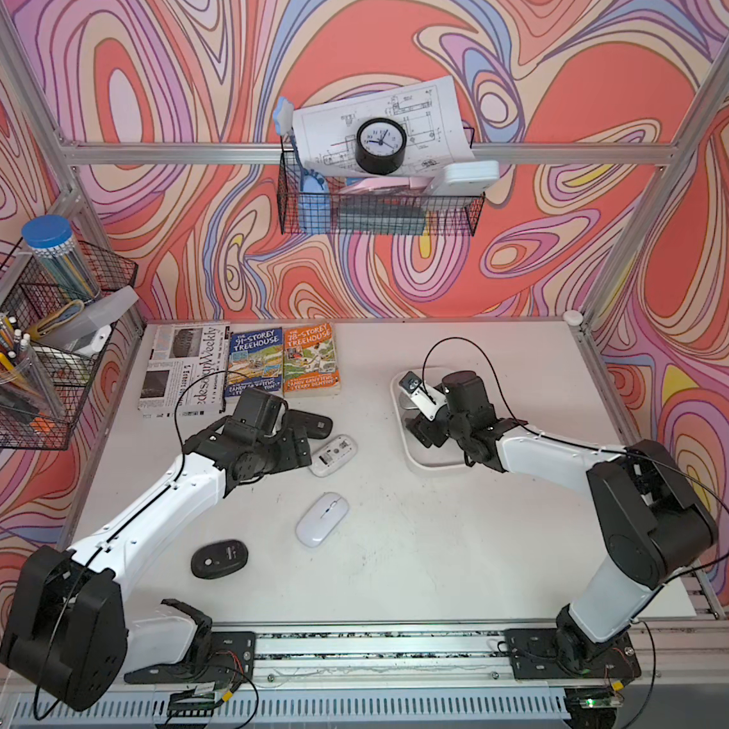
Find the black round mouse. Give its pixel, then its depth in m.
(218, 559), 0.822 m
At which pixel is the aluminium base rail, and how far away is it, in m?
(306, 674), 0.737 m
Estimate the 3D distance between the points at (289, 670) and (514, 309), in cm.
97.9
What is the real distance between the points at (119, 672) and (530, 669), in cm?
61.2
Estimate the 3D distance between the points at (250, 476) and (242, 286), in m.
0.66
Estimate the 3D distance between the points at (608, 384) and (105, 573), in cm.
115.0
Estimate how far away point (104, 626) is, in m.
0.40
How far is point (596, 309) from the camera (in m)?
1.23
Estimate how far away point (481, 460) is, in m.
0.70
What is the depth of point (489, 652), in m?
0.77
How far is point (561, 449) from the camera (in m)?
0.58
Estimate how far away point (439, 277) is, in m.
1.17
